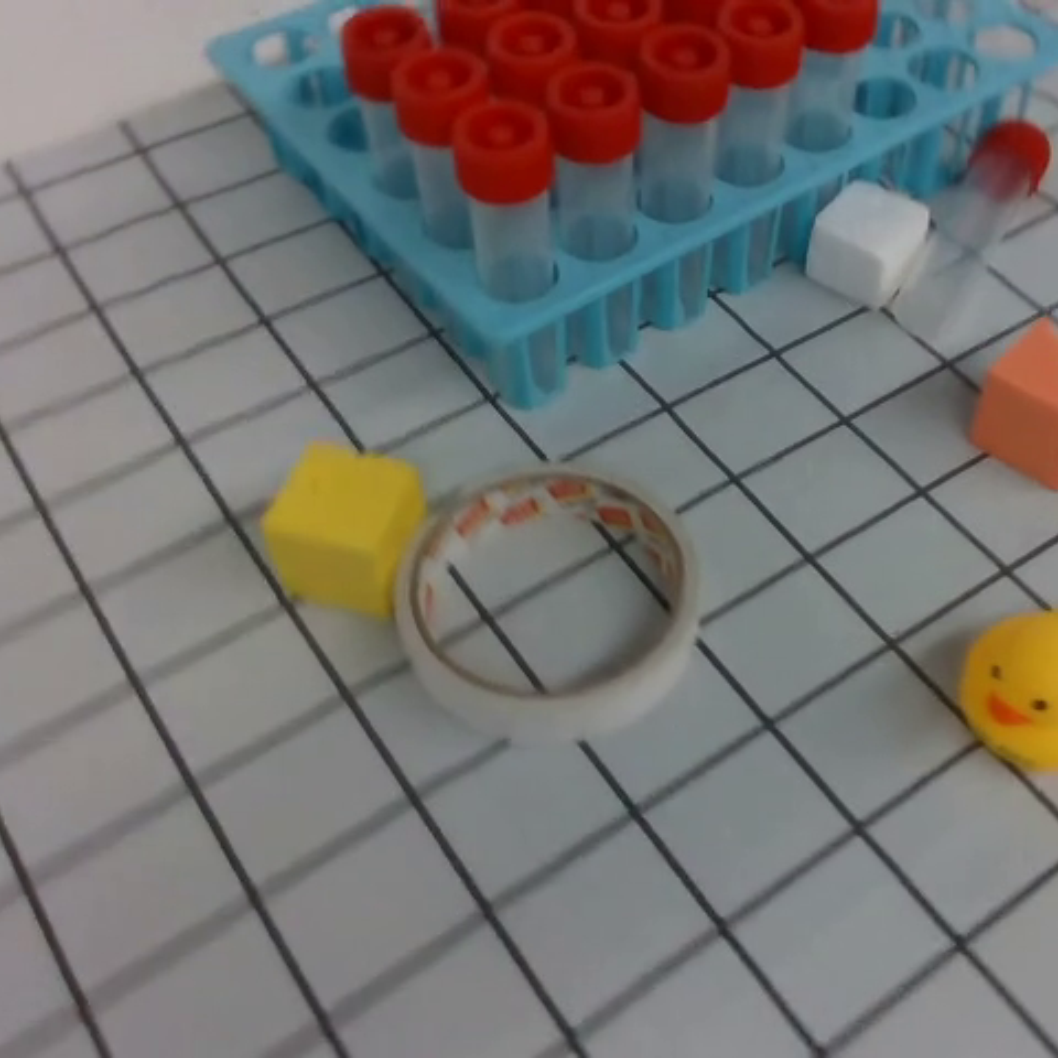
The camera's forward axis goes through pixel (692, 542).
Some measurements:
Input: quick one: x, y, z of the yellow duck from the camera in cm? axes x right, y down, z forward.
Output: (9.9, 3.8, 37.4)
